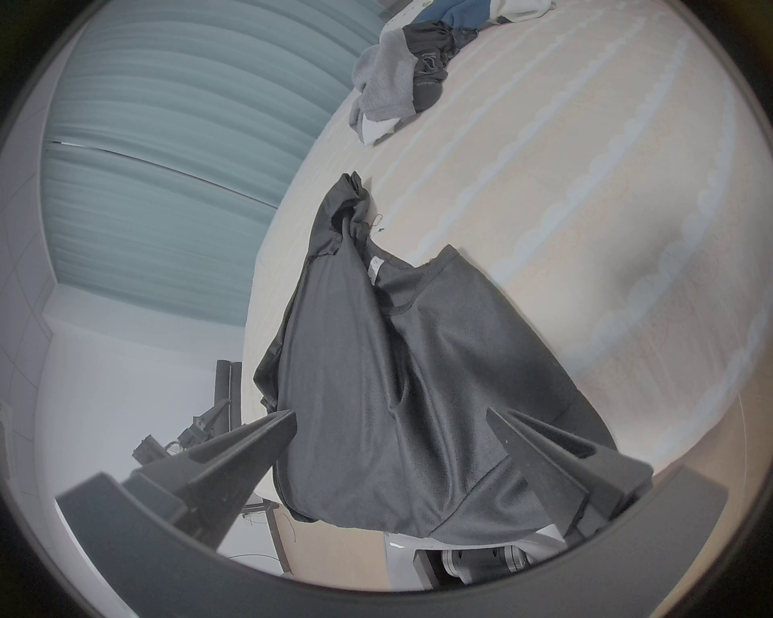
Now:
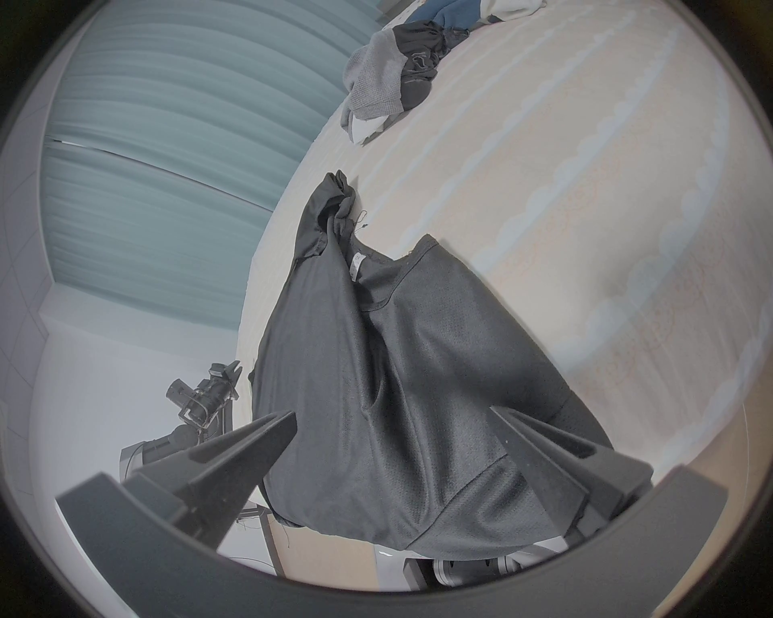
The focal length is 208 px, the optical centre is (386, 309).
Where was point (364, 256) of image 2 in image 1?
[382, 260]
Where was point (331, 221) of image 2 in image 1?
[346, 224]
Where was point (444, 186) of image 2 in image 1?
[462, 196]
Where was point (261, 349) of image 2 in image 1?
[275, 347]
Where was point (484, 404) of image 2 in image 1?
[501, 402]
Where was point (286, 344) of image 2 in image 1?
[301, 343]
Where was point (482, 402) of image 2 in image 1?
[501, 400]
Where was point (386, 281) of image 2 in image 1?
[407, 286]
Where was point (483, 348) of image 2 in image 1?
[502, 353]
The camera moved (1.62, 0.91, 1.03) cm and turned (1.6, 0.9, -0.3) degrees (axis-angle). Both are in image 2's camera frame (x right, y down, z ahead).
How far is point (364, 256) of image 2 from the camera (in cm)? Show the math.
Match in image 1: (382, 260)
Lens distortion: small
Without the rotation = (382, 260) rotated by (-1.6, -0.9, 0.3) degrees = (379, 266)
Shift in x = 379 - 364 = 15 px
Pixels from centre = 379 - 386 = -7 px
Depth = (focal length × move right - pixels from centre × move ahead) / shift = (208 × 1.62 - (-7) × 1.03) / 15 = (336.96 - (-7.21)) / 15 = 344.17 / 15 = 22.9 cm
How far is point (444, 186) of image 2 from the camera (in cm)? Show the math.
Match in image 1: (462, 196)
Lens distortion: too large to triangulate
Depth ≈ 16.0 cm
